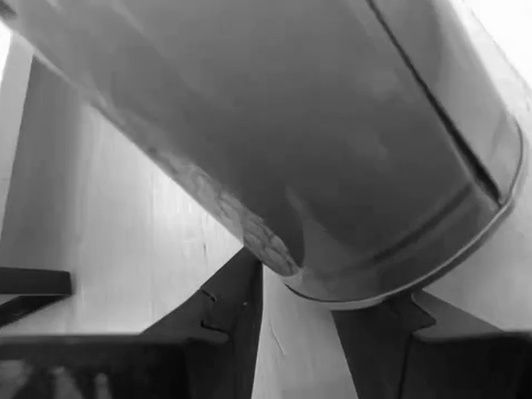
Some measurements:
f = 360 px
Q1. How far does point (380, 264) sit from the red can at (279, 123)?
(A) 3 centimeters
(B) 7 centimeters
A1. A

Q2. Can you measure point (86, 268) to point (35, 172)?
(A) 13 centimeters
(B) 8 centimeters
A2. B

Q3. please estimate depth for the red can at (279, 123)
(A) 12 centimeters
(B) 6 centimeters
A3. B

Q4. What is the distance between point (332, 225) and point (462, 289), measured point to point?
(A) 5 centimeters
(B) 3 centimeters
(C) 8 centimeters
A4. A

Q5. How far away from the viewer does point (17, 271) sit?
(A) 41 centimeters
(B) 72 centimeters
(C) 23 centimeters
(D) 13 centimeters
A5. D

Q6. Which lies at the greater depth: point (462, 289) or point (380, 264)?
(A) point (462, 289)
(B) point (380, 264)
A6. A

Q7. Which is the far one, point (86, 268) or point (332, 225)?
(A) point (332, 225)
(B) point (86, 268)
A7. B

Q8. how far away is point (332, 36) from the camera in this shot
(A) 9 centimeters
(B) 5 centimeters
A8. B

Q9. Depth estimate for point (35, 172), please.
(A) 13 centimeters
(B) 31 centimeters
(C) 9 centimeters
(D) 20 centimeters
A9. D

